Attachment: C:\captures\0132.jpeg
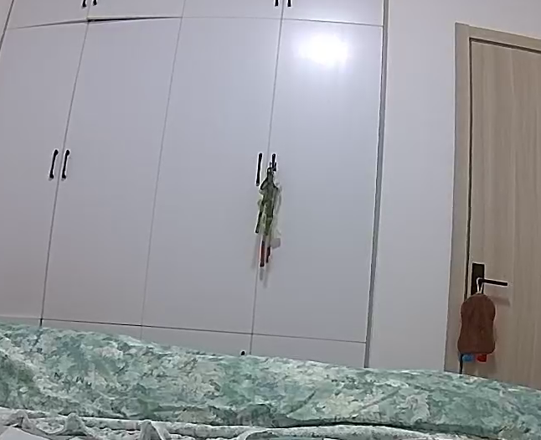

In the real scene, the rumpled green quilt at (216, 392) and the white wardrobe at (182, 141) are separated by 1.5 m, point to point.
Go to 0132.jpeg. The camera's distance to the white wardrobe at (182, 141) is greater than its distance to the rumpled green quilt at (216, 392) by 1.4 m.
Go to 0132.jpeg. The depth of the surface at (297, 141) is 2.5 m.
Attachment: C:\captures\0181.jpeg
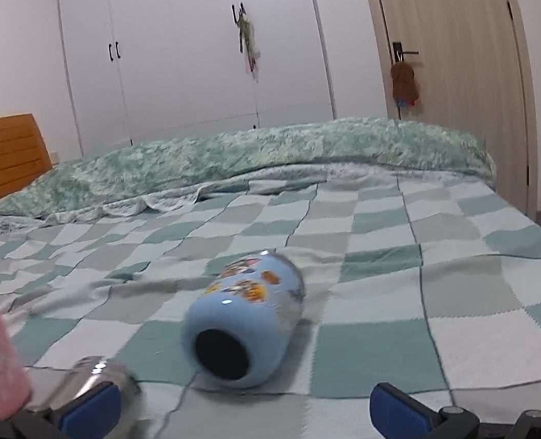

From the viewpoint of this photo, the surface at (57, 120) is 2.3 m away.
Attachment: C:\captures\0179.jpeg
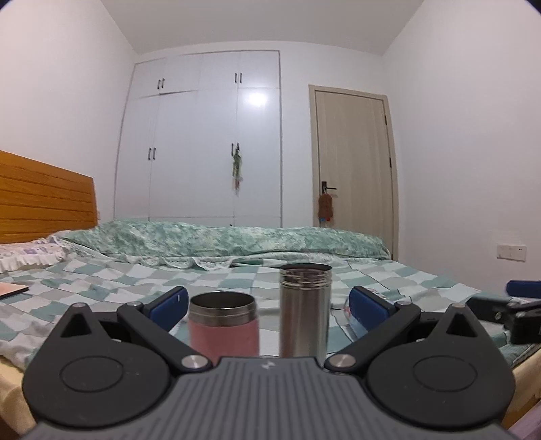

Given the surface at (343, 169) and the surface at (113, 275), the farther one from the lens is the surface at (343, 169).
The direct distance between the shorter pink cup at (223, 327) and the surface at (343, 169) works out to 2.3 m.
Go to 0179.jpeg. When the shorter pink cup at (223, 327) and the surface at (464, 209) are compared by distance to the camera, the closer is the shorter pink cup at (223, 327).
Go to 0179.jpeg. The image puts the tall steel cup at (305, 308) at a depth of 0.3 m.
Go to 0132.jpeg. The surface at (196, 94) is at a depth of 2.6 m.
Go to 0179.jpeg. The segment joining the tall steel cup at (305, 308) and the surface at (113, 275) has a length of 0.8 m.
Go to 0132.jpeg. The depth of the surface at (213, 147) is 2.5 m.
